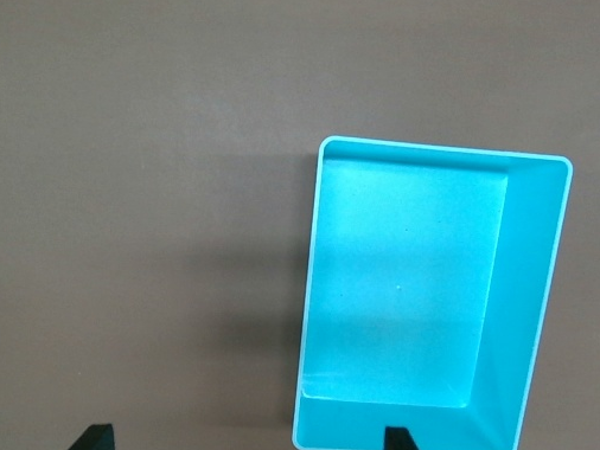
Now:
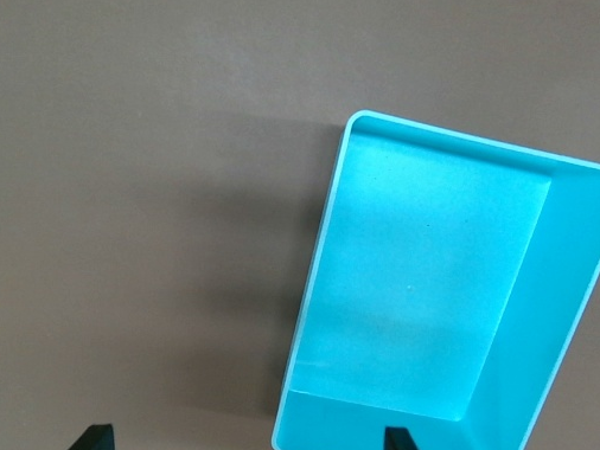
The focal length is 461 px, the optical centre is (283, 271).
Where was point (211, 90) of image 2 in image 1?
[202, 139]
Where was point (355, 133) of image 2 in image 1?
[329, 157]
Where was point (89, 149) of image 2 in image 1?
[102, 202]
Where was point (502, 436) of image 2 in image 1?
[503, 411]
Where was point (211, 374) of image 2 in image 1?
[231, 392]
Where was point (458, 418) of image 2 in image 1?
[464, 404]
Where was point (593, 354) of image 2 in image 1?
[577, 328]
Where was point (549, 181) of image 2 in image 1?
[506, 177]
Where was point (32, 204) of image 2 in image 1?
[56, 256]
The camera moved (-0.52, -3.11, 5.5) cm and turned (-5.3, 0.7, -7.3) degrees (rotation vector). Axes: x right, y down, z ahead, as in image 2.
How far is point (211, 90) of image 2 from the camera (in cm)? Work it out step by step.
Match in image 1: (202, 139)
Lens distortion: small
With the camera's turn undone = (202, 139) rotated by (5.3, -0.7, 7.3) degrees = (214, 81)
Shift in y = 81 − 90 = -9 px, too small to triangulate
Depth ≈ 44.5 cm
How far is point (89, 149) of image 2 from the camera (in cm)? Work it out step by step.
Match in image 1: (102, 202)
Lens distortion: small
With the camera's turn undone = (102, 202) rotated by (5.3, -0.7, 7.3) degrees = (105, 134)
Shift in x = 105 − 89 = 16 px
Pixels from centre = 105 − 283 = -178 px
Depth = (focal length × move right − pixels from centre × move ahead) / shift = (461 × (-0.52) − (-178) × 5.5) / 16 = (-239.72 − (-979)) / 16 = 739.28 / 16 = 46.2 cm
